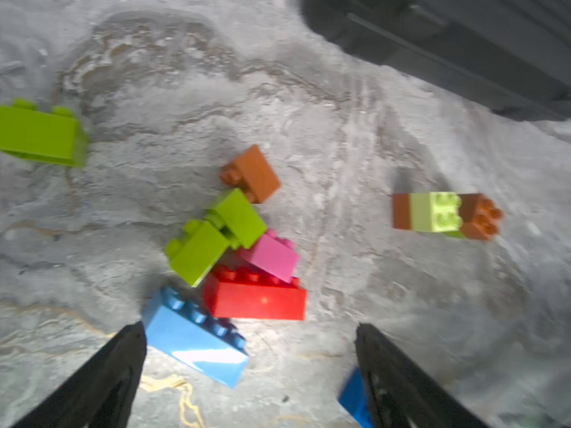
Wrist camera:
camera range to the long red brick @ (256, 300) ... 16.5 centimetres
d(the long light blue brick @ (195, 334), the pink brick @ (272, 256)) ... 6.4 centimetres
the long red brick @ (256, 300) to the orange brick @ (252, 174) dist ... 7.6 centimetres
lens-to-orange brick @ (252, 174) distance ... 16.1 centimetres
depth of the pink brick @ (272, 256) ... 17.1 centimetres
